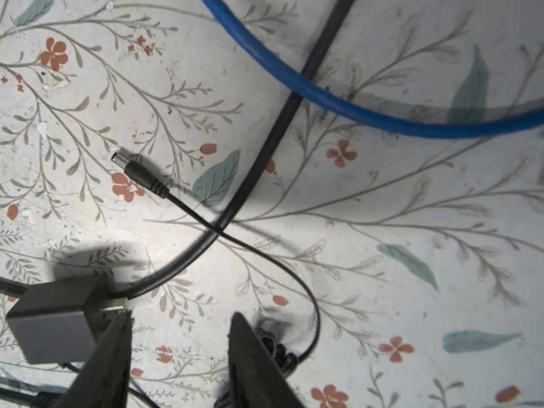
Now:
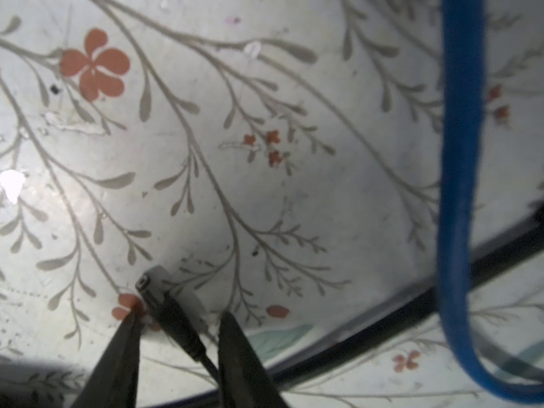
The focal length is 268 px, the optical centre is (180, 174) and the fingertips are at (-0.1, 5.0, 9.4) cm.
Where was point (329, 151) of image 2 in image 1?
[174, 29]
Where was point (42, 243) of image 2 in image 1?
[64, 158]
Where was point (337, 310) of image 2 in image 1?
[249, 129]
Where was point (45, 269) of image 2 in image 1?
[71, 174]
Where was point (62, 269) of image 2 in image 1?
[78, 170]
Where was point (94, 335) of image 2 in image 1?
[110, 212]
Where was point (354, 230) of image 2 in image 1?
[220, 66]
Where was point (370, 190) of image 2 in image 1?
[212, 37]
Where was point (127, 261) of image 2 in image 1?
[106, 150]
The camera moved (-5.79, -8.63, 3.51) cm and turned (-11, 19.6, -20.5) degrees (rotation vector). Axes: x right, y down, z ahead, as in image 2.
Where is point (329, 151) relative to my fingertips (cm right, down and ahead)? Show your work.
Match in image 1: (174, 29)
Lens distortion: small
Corrected for the turn = (174, 29) rotated by (11, -19.6, 20.5) degrees = (145, -62)
Parallax in y = -62 − 151 = -213 px
Pixels from centre = -62 − 174 = -236 px
Depth = (focal length × move down − pixels from centre × move ahead) ÷ parallax = (268 × (-8.63) − (-236) × 3.51) ÷ (-213) = (-2312.84 − (-828.36)) ÷ (-213) = -1484.48 ÷ (-213) = 7.0 cm
Right of the camera = (x − centre x) × depth ÷ focal length = (329 − 180) × 7.0 ÷ 268 = 3.9 cm
Down from the camera = (y − centre y) × depth ÷ focal length = (151 − 174) × 7.0 ÷ 268 = -0.6 cm
From the fingertips = (right, down, depth) − fingertips = (3.9, -0.6, 7.0) − (-0.1, 5.0, 9.4) = (4.0, -5.6, -2.4) cm
Between the fingers? no
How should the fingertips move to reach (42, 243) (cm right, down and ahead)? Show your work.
Match in image 1: (64, 158)
Lens distortion: small
Corrected for the turn = (64, 158) rotated by (11, -19.6, 20.5) degrees = (-49, 22)
Parallax in y = 22 − 243 = -221 px
Pixels from centre = 22 − 174 = -152 px
Depth = (focal length × move down − pixels from centre × move ahead) ÷ parallax = (268 × (-8.63) − (-152) × 3.51) ÷ (-221) = (-2312.84 − (-533.52)) ÷ (-221) = -1779.32 ÷ (-221) = 8.1 cm
Right of the camera ≈ -4.1 cm
Down from the camera ≈ 1.9 cm
From the fingertips = (right, down, depth) − fingertips = (-4.1, 1.9, 8.1) − (-0.1, 5.0, 9.4) = (-4.0, -3.1, -1.3) cm
Between the fingers? no
